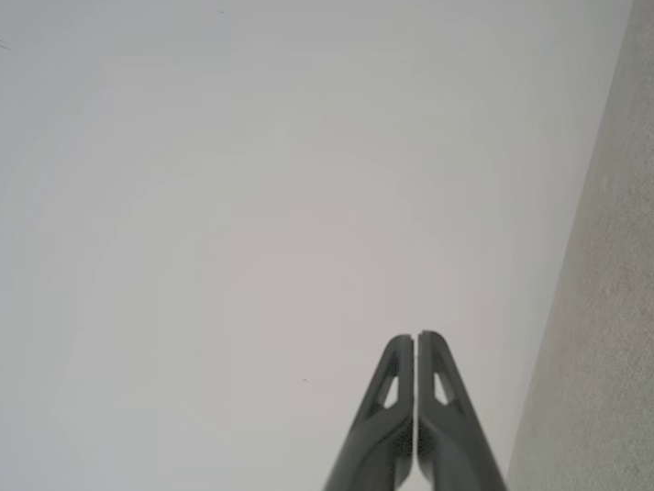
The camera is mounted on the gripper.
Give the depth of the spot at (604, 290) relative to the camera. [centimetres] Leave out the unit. 29.1
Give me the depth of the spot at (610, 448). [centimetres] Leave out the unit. 26.1
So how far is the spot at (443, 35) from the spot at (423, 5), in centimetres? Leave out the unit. 3.3
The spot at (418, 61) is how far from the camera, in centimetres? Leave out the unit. 45.2
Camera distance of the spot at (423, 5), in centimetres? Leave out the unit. 43.5
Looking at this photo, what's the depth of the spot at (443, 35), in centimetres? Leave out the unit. 44.1
